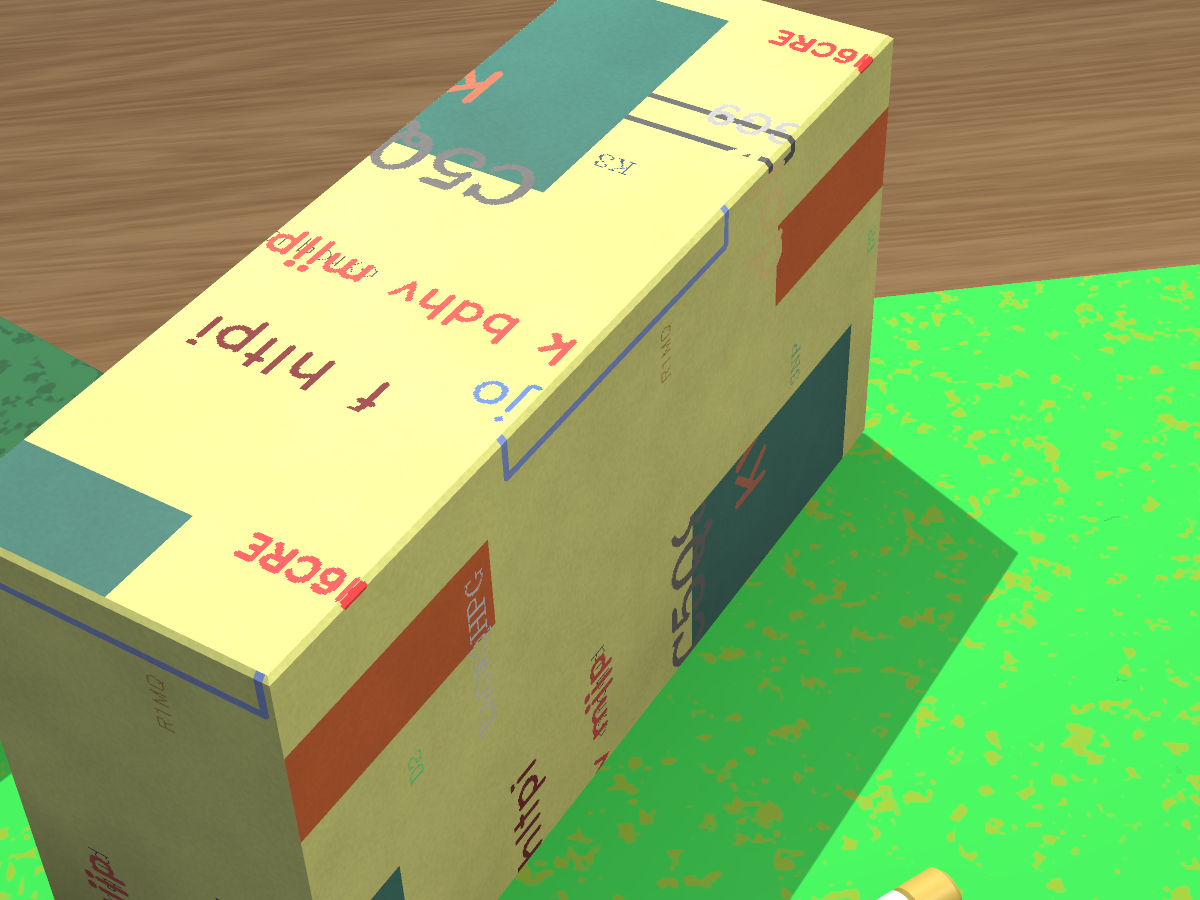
closer one? the spot at (325, 180) / the spot at (60, 459)
a. the spot at (325, 180) b. the spot at (60, 459)
b. the spot at (60, 459)
closer one? the spot at (195, 748) / the spot at (513, 824)
a. the spot at (195, 748) b. the spot at (513, 824)
a. the spot at (195, 748)
closer one? the spot at (412, 539) / the spot at (49, 335)
a. the spot at (49, 335) b. the spot at (412, 539)
b. the spot at (412, 539)
Less than 100 mm from the camera: is that where the spot at (466, 410) is?
a. No b. Yes
a. No
So how far is the spot at (60, 459) from the spot at (466, 410)?
a. 57 mm b. 103 mm
a. 57 mm
